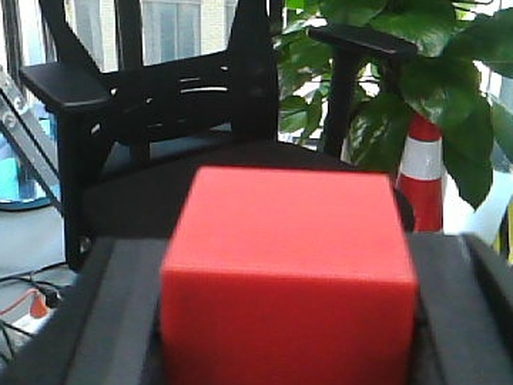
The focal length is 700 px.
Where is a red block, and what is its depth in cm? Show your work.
Location: (288, 281)
Opposite edges: (161, 311), (413, 311)
Size in pixels = 413 - 161 = 252 px
Physical size ≈ 2.9 cm
Distance from the camera = focal length · physical size / size in pixels = 700 · 2.9 / 252 = 8.1 cm
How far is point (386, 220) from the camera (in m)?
0.093
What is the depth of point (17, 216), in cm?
202.5
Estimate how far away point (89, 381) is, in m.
0.073
